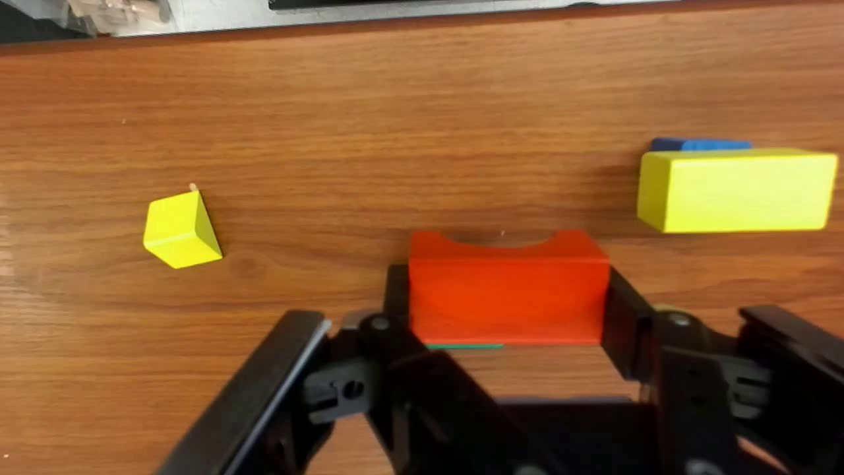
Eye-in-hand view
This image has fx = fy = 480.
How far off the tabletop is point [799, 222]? 59 millimeters.
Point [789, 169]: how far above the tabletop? 59 millimeters.
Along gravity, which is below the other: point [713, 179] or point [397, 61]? Point [397, 61].
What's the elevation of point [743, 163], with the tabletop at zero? 58 millimeters.
